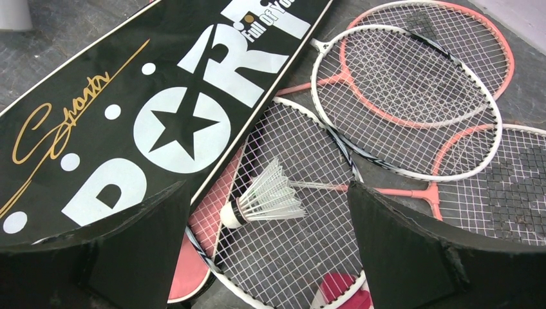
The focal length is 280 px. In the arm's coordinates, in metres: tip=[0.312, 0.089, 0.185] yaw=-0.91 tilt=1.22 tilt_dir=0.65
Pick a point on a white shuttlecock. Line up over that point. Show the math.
White shuttlecock: pixel (268, 202)
Going straight down, the gripper lands at: (265, 214)
Offset right in the picture ≈ 0.002 m
Offset up in the picture ≈ 0.011 m
Picture right, in the arm's axes = (cos(yaw), sin(yaw)) = (cos(-0.91), sin(-0.91)) = (0.614, -0.790)
Picture up, in the arm's axes = (-sin(yaw), cos(yaw)) = (0.790, 0.614)
Move = offset right * picture right + offset up * picture up = 0.002 * (0.614, -0.790) + 0.011 * (0.790, 0.614) = (0.010, 0.005) m
Goal = tip + move = (0.312, 0.089) + (0.010, 0.005) = (0.322, 0.094) m
Distance to move = sqrt(0.010^2 + 0.005^2) = 0.011 m
Already lined up (within 0.02 m)? 0.011 < 0.02, so yes
